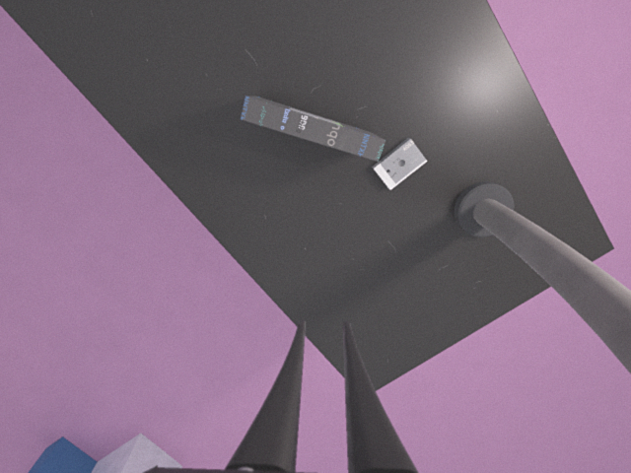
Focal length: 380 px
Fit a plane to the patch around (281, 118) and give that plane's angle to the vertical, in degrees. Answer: 90°
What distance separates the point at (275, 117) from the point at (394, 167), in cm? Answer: 21.3 cm
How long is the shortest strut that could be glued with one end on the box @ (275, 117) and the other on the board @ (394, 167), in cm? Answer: 2.8 cm
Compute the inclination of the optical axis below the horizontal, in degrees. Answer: 70°
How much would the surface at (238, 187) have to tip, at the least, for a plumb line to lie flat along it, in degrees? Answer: 90°
